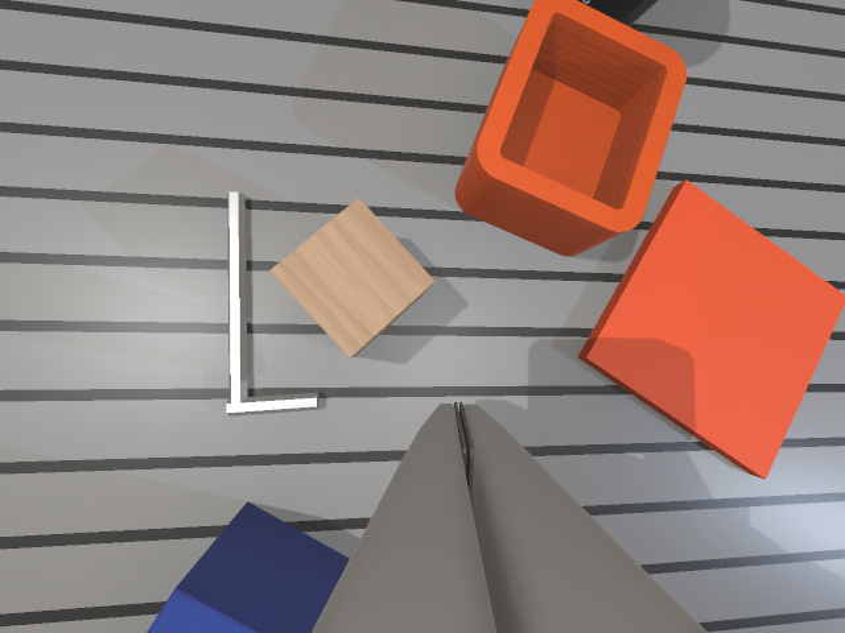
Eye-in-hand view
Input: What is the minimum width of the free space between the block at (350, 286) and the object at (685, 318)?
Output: 0.07 m.
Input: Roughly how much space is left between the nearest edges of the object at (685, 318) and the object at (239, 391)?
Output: 0.11 m.
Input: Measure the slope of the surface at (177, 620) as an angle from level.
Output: 0°.
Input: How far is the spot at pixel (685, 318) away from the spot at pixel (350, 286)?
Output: 0.15 m.
